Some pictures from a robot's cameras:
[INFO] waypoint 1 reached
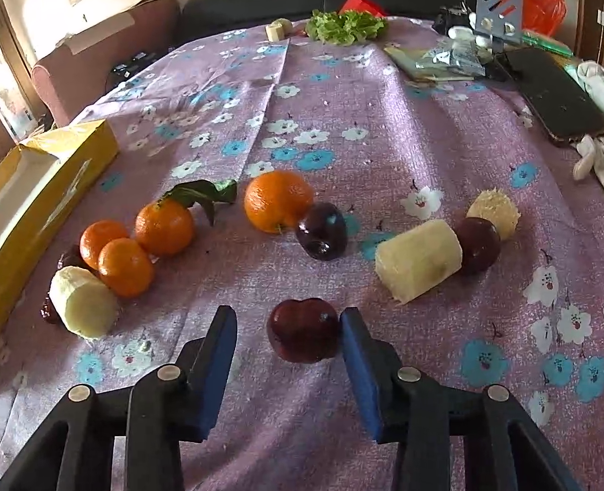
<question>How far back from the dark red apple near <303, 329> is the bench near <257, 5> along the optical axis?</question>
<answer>about 1.026 metres</answer>
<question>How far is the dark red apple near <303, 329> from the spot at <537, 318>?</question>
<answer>about 0.113 metres</answer>
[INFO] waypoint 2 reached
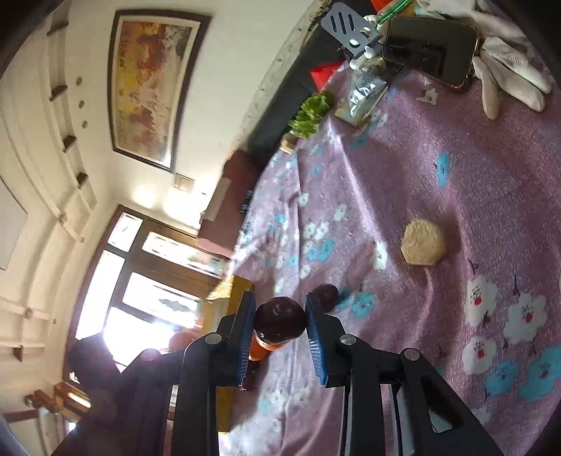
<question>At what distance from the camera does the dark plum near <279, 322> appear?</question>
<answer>about 0.104 metres</answer>
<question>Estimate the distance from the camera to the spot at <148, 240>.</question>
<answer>about 3.105 metres</answer>
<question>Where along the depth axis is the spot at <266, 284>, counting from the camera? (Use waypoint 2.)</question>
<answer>about 0.358 metres</answer>
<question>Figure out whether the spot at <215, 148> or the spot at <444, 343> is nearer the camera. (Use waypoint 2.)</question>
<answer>the spot at <444, 343></answer>
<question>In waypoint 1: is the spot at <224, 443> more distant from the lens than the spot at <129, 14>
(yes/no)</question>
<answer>no</answer>
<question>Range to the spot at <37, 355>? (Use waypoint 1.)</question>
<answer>about 0.141 metres</answer>
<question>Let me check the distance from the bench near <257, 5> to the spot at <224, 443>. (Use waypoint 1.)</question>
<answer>about 1.620 metres</answer>
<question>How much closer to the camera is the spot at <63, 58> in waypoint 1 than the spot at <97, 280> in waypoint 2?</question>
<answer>1.579 metres</answer>
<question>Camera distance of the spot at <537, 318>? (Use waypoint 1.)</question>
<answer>about 0.114 metres</answer>
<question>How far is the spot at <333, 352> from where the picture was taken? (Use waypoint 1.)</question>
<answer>about 0.123 metres</answer>
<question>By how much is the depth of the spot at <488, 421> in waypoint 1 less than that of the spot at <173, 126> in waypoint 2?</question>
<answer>1.683 metres</answer>
